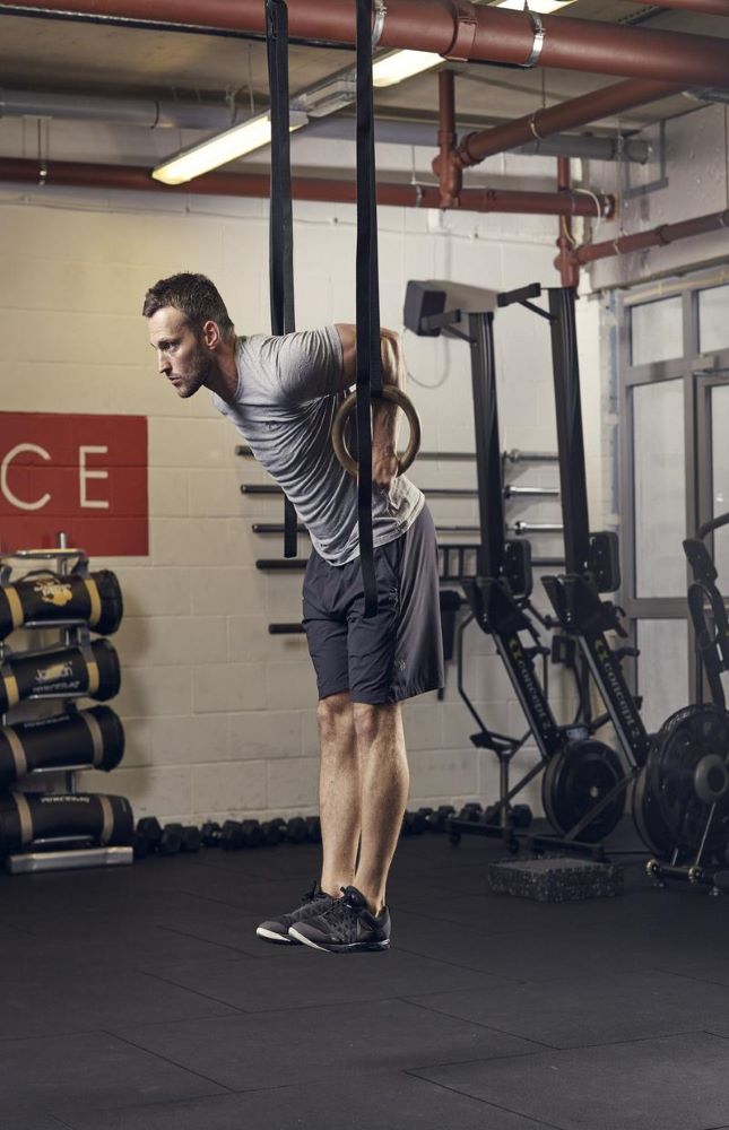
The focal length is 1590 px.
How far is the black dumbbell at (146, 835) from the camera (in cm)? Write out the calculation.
Opposite edges: (150, 816), (145, 858)
Real span ≈ 18.2 cm
Span in pixels = √((150 − 145)² + (858 − 816)²) = 42 px
Depth = focal length × real span / span in pixels = 1590 × 18.2 / 42 = 689.0 cm
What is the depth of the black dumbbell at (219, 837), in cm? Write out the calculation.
Opposite edges: (200, 835), (244, 836)
Real span ≈ 19.6 cm
Span in pixels = √((244 − 200)² + (836 − 835)²) = 44 px
Depth = focal length × real span / span in pixels = 1590 × 19.6 / 44 = 708.3 cm
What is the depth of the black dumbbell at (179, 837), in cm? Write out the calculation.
Opposite edges: (161, 839), (201, 839)
Real span ≈ 17.1 cm
Span in pixels = 201 − 161 = 40 px
Depth = focal length × real span / span in pixels = 1590 × 17.1 / 40 = 679.7 cm
